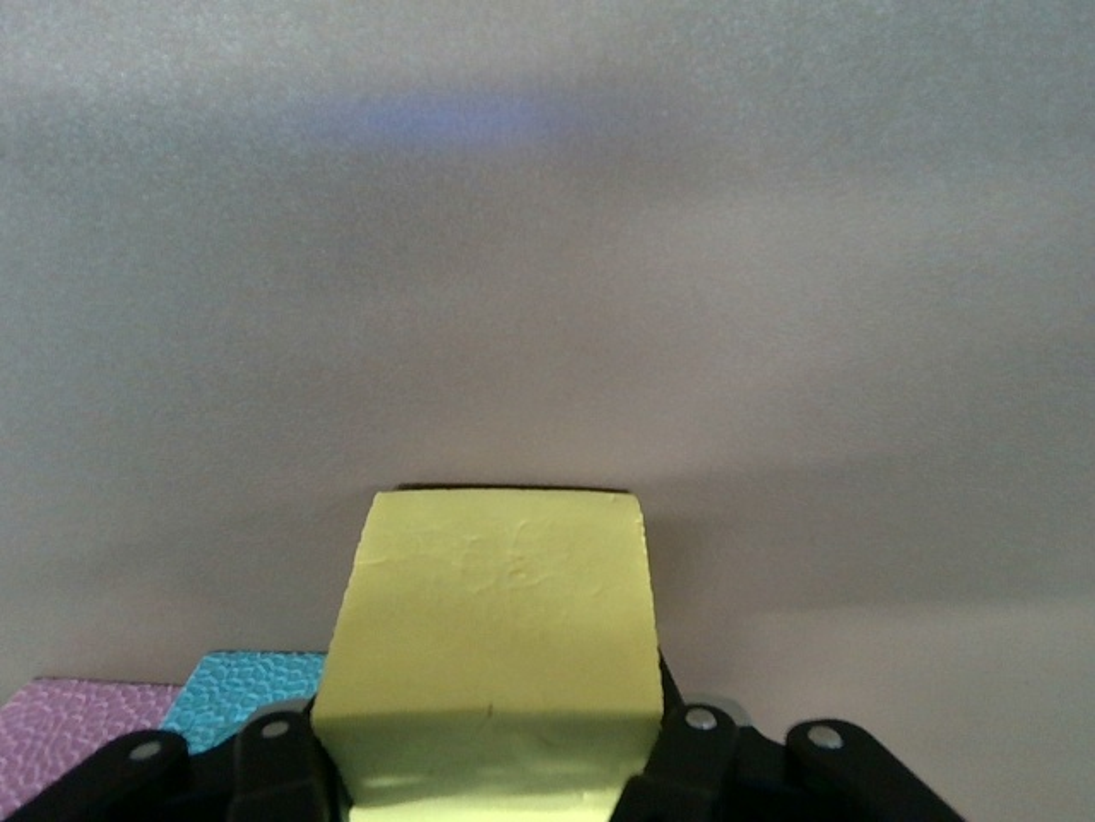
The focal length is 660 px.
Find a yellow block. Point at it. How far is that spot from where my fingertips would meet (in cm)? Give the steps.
Where the fingertips would meet: pixel (507, 655), depth ≈ 16.4 cm
Yellow block: pixel (491, 684), depth ≈ 11.3 cm
Forward = object depth − fingertip depth = 11.3 − 16.4 = -5.1 cm
Right of the fingertips ≈ 0.1 cm
Down from the fingertips ≈ -1.4 cm
Total distance = √(forward² + right² + down²) = √((-5.1)² + 0.1² + (-1.4)²) = 5.3 cm
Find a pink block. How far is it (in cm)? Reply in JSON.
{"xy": [59, 720], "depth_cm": 19.3}
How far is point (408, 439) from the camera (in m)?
0.156
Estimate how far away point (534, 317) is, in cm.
13.9
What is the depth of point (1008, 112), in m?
0.117
